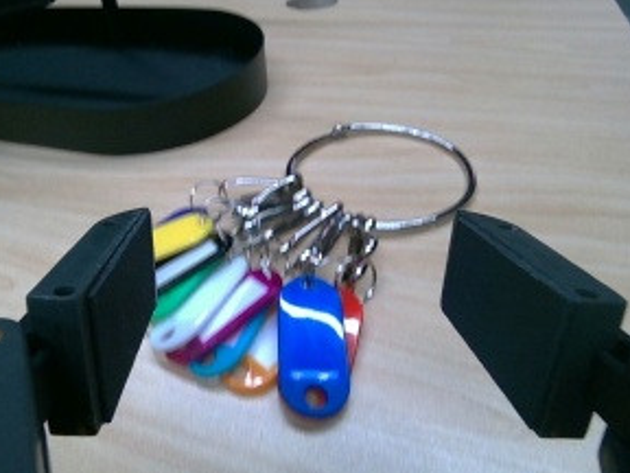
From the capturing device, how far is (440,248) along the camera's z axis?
19.6 cm

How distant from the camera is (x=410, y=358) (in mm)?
159

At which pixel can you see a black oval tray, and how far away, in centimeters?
(73, 84), 32.6 centimeters

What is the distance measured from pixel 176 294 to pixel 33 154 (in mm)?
159

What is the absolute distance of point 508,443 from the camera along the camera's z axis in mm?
138

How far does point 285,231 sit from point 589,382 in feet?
0.43

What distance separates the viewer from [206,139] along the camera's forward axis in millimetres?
264

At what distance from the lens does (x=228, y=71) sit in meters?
0.33

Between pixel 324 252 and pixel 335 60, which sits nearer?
pixel 324 252

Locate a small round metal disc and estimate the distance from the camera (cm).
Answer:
(309, 1), 44.8 cm

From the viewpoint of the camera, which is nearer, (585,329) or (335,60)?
(585,329)

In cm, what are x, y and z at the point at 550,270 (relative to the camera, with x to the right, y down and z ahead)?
(3.5, 0.5, 7.6)

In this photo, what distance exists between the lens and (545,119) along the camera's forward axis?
0.885ft

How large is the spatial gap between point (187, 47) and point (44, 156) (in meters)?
0.16

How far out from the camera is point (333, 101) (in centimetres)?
29.4

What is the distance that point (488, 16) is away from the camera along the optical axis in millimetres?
397

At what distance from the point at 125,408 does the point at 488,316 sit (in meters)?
0.11

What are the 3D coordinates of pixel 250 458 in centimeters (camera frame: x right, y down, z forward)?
(-1.8, 6.3, 13.4)

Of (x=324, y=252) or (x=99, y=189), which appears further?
(x=99, y=189)
